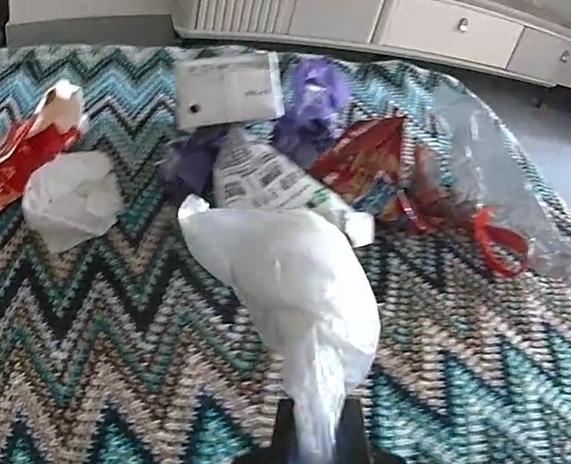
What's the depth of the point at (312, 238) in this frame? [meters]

0.131 m

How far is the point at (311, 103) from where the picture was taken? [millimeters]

284 mm

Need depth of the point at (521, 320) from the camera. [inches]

11.0 in

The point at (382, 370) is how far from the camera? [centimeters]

23.5 cm

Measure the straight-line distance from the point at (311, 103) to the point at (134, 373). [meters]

0.180 m

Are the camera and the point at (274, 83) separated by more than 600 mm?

no

